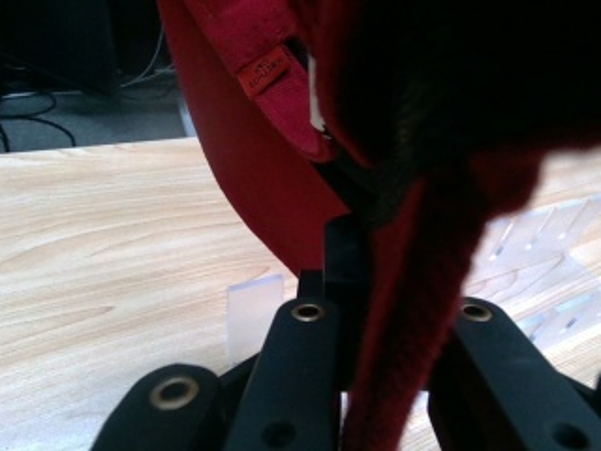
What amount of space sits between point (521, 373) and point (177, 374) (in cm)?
5.1

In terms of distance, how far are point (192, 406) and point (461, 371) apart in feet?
0.134

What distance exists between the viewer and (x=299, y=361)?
2.44 inches

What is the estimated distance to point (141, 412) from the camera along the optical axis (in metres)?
0.055

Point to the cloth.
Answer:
[399,359]

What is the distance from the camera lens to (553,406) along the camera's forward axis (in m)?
0.052

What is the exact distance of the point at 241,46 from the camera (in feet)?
0.402

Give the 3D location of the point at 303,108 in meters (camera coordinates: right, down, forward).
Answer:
(0.001, -0.034, 0.118)

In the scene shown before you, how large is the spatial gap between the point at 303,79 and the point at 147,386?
93 mm

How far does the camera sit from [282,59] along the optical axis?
0.122 metres

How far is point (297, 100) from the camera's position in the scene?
0.118 m

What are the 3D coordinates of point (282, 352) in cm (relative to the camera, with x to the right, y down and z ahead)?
(-0.3, 2.0, 6.4)

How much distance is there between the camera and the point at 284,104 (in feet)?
0.390

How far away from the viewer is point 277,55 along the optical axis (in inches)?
4.80

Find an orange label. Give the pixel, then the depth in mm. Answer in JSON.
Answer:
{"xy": [263, 70], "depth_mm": 122}

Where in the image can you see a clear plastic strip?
(538, 235)
